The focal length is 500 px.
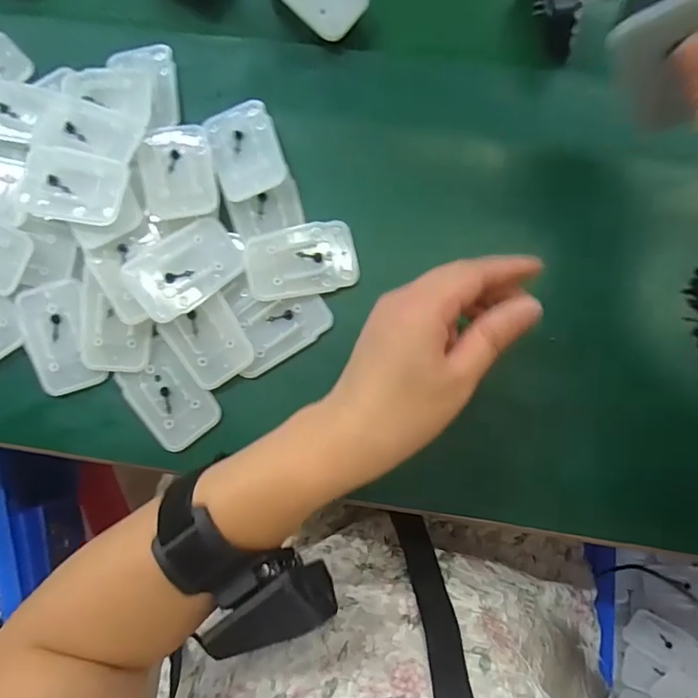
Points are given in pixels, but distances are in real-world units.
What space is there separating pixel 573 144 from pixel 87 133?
0.324 meters

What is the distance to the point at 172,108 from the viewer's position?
0.340 metres

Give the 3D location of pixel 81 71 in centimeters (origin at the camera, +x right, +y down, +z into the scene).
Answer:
(-17.5, -18.1, 34.2)

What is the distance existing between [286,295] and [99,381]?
0.133 m

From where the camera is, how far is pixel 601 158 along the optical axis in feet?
1.161

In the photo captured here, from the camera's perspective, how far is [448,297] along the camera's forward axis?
22.9 centimetres

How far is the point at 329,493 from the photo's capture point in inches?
9.04

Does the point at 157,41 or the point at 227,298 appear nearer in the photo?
the point at 227,298

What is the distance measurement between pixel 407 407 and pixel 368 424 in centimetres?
1.9

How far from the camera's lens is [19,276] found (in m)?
0.324

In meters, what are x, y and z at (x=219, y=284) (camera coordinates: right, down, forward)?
(-0.081, -0.040, 0.321)

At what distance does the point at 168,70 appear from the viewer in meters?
0.347

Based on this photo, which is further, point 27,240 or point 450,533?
point 450,533

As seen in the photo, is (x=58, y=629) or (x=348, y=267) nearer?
(x=58, y=629)

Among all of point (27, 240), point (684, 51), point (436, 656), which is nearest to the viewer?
point (684, 51)

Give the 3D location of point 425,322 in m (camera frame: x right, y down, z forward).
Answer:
(0.034, -0.011, 0.222)

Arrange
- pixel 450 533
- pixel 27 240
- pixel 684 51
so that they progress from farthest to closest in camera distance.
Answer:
pixel 450 533
pixel 27 240
pixel 684 51

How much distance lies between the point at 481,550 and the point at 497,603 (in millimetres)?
75

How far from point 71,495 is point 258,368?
32.8cm

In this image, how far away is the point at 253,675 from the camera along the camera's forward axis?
1.034 ft

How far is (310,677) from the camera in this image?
294 millimetres

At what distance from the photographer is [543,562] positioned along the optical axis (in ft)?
1.379

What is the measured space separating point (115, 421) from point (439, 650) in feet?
0.807
